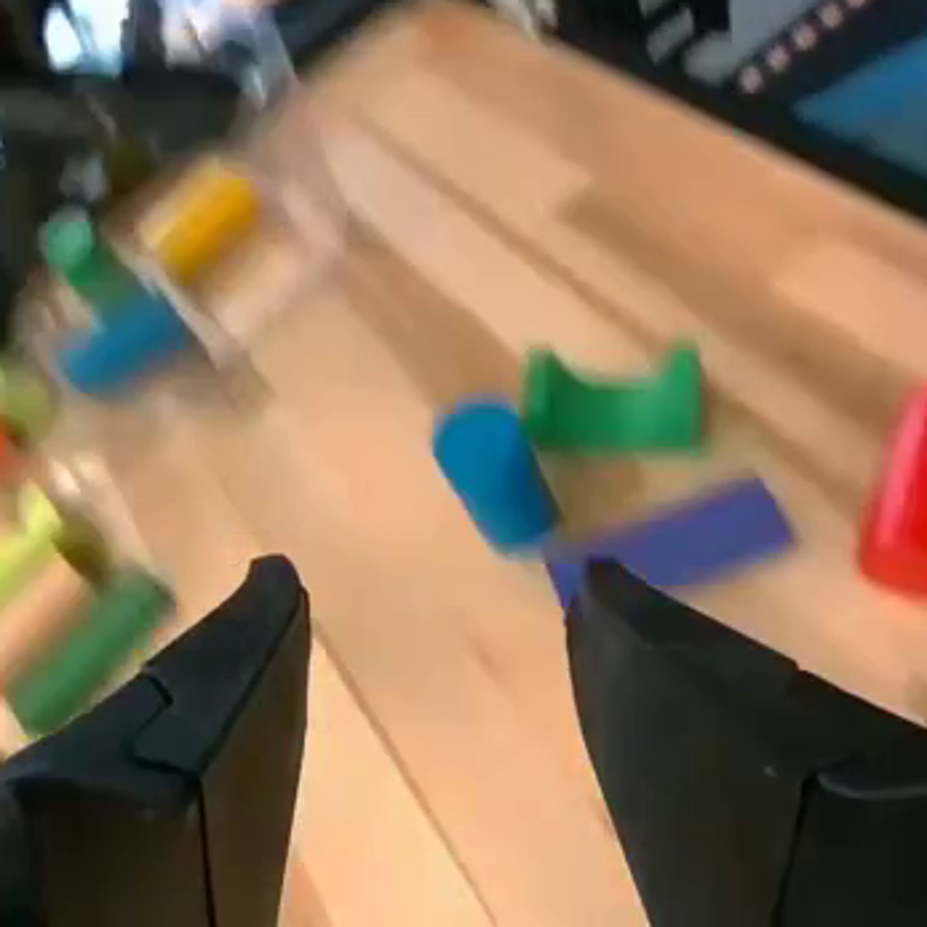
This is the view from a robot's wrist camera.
**Question:** If detections are sorted by top-left-origin y in ascending order, which comes first, the smooth green cylinder @ <129, 605> or the blue cylinder @ <482, 444>?
**Answer:** the blue cylinder

**Question:** If a scanner bar swept this photo starting at its right side, which would it pass over later, the blue cylinder @ <482, 444> or the smooth green cylinder @ <129, 605>?
**Answer:** the smooth green cylinder

**Question:** From which side should air be blown at the smooth green cylinder @ <129, 605> to move it away from the photo's middle, left or right?
**Answer:** right

**Question:** If the photo is rotated 90 degrees clockwise, which ends up farther right: the blue cylinder @ <482, 444> or the smooth green cylinder @ <129, 605>?
**Answer:** the blue cylinder

